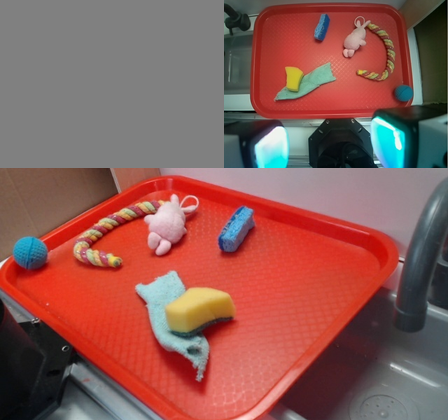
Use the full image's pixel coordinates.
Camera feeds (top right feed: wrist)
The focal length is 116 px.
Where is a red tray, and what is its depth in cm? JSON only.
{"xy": [263, 105], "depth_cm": 28.1}
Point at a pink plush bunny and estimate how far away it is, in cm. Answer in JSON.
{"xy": [354, 38], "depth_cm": 26.4}
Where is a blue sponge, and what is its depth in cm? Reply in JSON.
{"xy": [322, 27], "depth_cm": 28.1}
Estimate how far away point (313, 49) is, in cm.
29.5
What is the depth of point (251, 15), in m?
0.31
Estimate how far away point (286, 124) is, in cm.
28.2
